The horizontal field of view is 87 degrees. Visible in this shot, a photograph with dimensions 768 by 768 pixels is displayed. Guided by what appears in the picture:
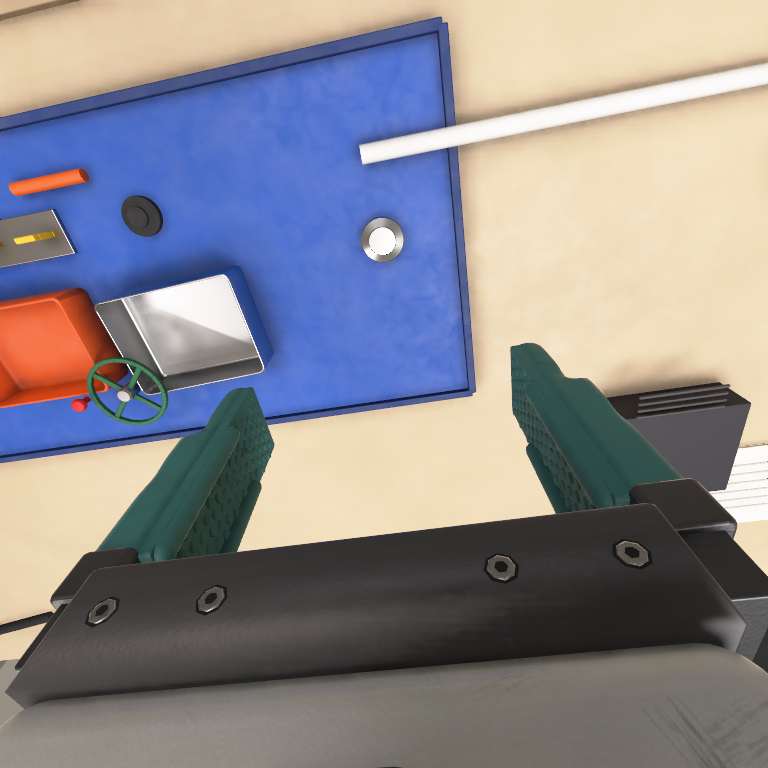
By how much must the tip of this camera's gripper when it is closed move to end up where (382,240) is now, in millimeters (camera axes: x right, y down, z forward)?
(-2, -201, 397)

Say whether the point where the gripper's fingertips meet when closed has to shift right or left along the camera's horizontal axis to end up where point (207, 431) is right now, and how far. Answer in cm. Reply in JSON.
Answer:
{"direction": "left", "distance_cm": 5.5}

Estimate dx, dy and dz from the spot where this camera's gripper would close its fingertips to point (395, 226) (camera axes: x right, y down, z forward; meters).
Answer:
(0.015, -0.219, 0.394)

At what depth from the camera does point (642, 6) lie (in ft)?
1.51

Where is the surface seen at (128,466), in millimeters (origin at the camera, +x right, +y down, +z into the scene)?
(-498, 161, 787)

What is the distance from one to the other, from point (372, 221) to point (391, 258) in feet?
0.18

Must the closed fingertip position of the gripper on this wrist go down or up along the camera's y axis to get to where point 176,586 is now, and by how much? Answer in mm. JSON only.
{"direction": "down", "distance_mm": 27}

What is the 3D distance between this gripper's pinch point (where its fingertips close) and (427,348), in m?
0.50

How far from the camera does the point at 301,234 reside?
56.5 cm

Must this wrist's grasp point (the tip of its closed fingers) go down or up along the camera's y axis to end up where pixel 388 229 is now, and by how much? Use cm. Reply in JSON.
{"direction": "up", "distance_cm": 21.4}

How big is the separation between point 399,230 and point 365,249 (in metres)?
0.05

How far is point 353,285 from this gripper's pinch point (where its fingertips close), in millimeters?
472

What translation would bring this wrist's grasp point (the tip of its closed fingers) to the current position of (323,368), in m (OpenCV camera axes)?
(-0.100, -0.031, 0.510)

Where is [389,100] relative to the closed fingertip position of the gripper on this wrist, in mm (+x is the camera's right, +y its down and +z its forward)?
(7, -350, 337)

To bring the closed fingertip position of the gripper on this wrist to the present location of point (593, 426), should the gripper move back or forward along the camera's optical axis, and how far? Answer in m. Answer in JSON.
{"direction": "back", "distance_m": 0.059}

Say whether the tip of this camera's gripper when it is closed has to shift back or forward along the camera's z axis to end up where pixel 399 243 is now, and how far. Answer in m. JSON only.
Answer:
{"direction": "forward", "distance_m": 0.404}

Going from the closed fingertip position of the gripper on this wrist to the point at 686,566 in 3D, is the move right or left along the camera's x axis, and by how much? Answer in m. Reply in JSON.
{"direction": "right", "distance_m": 0.039}

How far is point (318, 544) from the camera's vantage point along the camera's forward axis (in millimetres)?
67

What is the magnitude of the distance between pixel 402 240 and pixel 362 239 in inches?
2.17

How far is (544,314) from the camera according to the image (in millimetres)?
632
